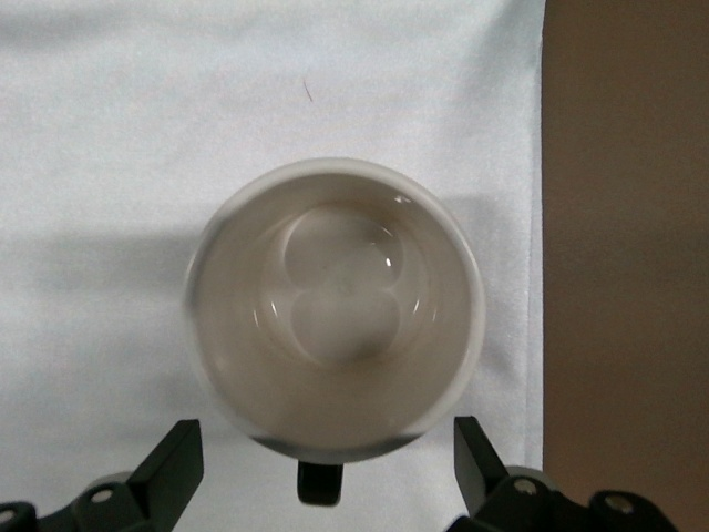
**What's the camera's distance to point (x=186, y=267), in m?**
It's roughly 0.219 metres from the lens.

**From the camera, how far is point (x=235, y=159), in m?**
The depth is 0.215 metres.

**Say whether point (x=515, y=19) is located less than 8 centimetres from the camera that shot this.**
No

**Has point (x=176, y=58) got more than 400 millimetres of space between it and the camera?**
No

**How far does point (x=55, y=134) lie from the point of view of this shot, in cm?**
Roughly 21.7 centimetres from the viewpoint.

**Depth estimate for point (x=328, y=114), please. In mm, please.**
Somewhere near 213 millimetres.

